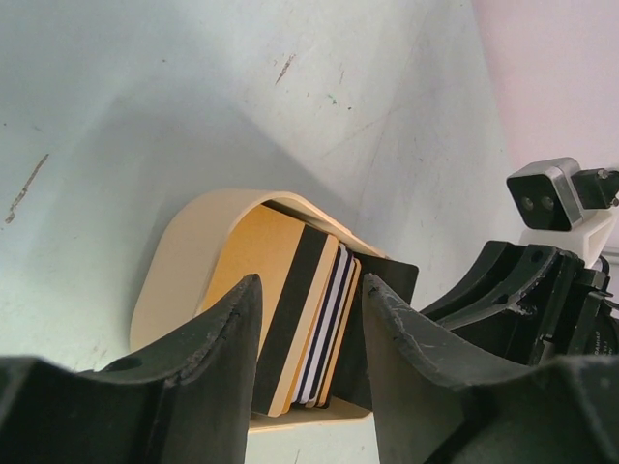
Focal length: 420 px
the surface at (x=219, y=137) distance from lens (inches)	7.7
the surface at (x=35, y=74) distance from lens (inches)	5.3
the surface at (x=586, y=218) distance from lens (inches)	9.6
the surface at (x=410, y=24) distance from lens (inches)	13.1
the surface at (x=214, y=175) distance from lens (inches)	7.8
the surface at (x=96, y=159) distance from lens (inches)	6.0
